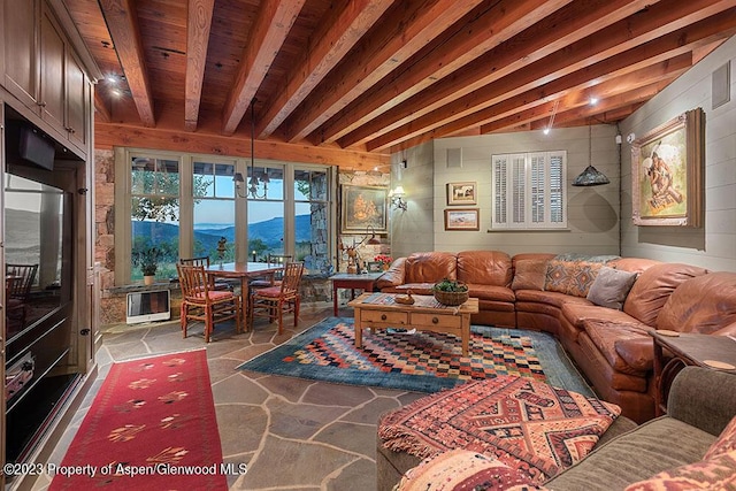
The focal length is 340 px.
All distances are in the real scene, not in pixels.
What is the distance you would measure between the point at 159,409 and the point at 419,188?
467 cm

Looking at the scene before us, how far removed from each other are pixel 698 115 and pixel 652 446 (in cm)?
321

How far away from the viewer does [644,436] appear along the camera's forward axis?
48.0 inches

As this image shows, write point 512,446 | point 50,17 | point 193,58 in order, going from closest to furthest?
point 512,446 → point 50,17 → point 193,58

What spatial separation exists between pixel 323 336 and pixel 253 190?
1.93 metres

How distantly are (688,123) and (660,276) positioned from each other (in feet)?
4.60

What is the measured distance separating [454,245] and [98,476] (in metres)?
4.84

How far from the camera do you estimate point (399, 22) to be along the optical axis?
102 inches

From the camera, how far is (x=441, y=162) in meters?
5.55

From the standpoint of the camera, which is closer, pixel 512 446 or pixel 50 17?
pixel 512 446

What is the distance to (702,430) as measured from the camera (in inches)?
49.4

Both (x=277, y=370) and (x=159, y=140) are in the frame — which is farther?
(x=159, y=140)

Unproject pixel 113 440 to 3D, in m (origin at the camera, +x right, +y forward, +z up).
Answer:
(-1.49, 1.98, -1.14)

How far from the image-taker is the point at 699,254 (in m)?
3.03

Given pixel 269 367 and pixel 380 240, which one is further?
pixel 380 240

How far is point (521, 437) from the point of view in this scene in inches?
48.8

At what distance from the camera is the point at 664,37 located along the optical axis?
2.82 m

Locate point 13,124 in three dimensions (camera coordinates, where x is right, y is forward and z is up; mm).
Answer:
(-1784, 1710, 607)

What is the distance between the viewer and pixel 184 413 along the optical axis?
2287 millimetres

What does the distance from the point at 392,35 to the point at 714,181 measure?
2.90 m

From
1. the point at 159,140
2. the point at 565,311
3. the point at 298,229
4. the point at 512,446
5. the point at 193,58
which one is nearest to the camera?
the point at 512,446

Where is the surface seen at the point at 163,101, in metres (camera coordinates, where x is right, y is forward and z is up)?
(-2.73, 4.55, 1.92)

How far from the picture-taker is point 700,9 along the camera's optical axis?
218 centimetres
